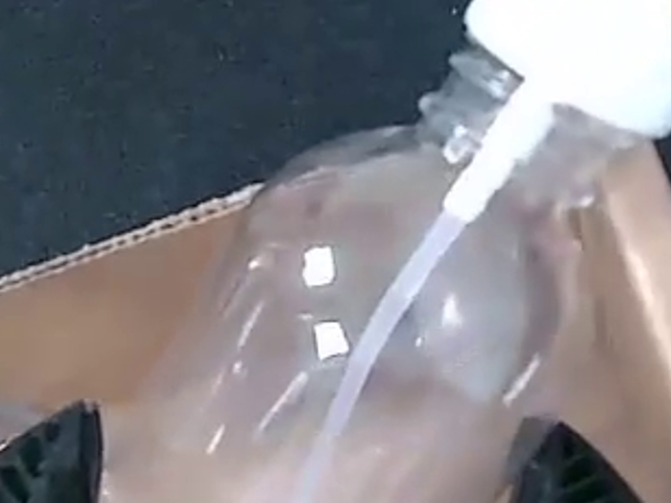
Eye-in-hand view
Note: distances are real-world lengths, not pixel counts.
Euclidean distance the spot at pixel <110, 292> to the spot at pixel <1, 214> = 0.073 m
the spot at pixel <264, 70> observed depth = 0.191 m
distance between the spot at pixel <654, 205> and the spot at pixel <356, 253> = 0.031 m
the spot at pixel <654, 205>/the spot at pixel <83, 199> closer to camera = the spot at pixel <654, 205>
